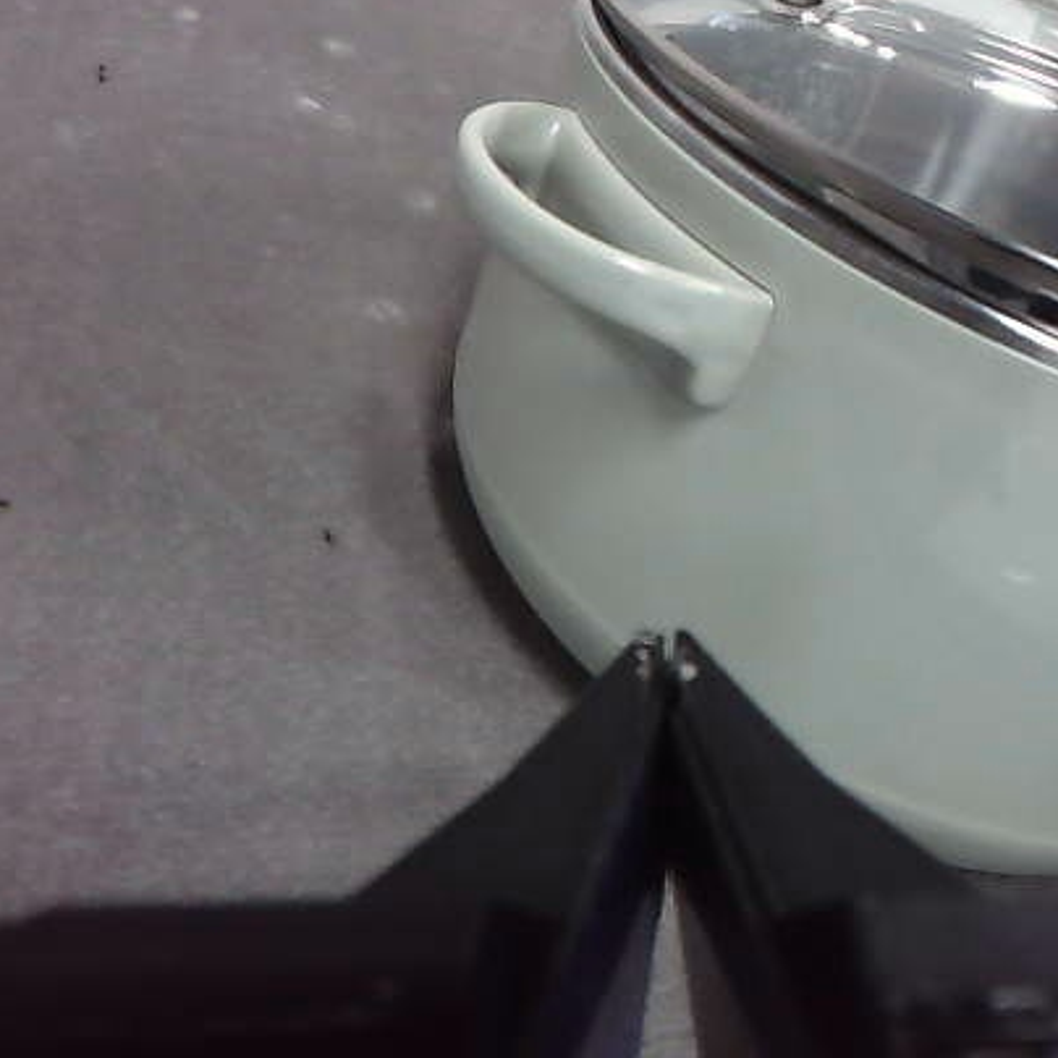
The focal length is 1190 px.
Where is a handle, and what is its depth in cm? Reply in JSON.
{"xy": [711, 323], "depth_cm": 19.9}
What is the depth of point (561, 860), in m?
0.08
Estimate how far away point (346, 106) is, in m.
0.50
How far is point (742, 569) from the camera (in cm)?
22.5
